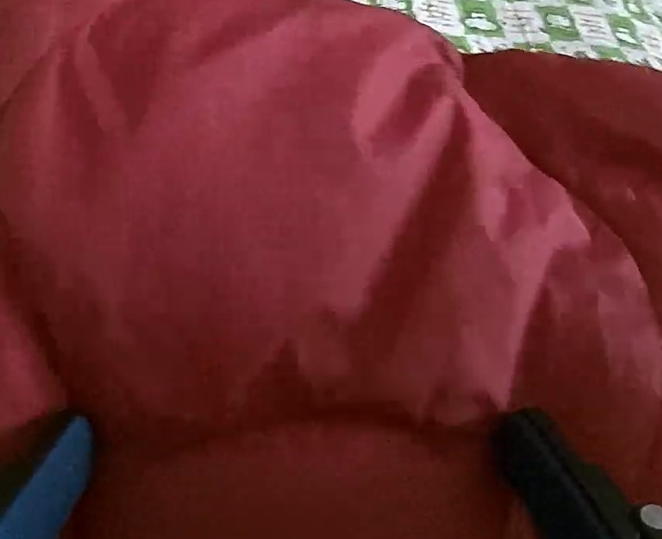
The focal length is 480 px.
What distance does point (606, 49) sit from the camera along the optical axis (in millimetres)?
350

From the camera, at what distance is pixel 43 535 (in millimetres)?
68

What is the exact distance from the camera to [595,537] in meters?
0.064

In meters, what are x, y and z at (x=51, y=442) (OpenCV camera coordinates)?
(-0.054, 0.034, 0.078)

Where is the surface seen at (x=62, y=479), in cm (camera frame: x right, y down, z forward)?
(-5.2, 4.1, 7.8)

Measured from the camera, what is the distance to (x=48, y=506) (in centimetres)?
7.2

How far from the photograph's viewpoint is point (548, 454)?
0.084m

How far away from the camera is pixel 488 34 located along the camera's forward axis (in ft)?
1.144

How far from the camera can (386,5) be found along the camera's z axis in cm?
33.6

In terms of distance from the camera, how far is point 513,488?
0.090m

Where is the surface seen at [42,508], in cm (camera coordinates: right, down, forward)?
(-5.3, 4.5, 7.0)

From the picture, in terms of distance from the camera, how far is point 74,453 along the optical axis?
83 mm
